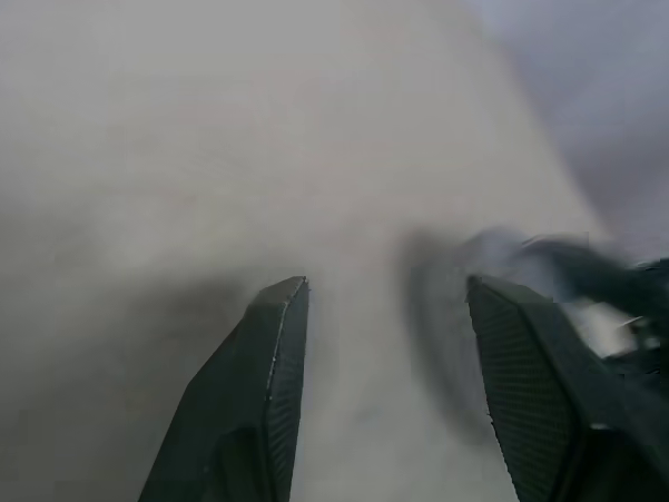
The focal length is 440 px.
The spot at pixel (x=515, y=466) is at a depth of 7.7 centimetres.
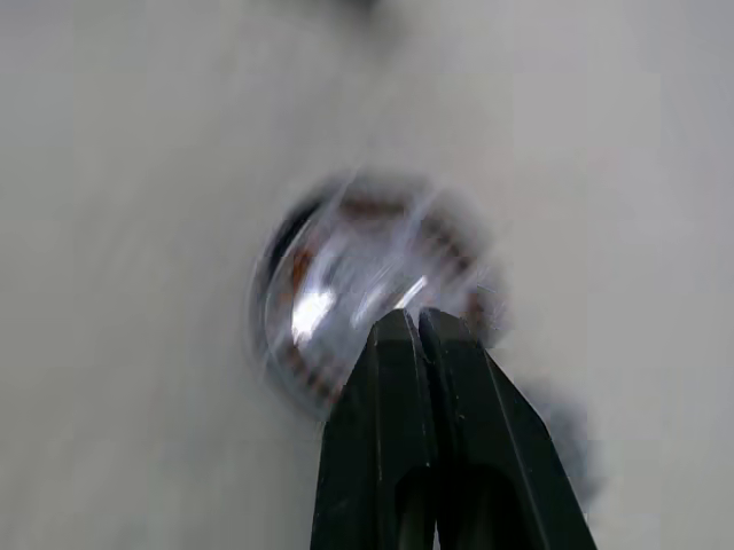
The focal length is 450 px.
The spot at pixel (x=379, y=433) is at a depth of 6.0 centimetres.
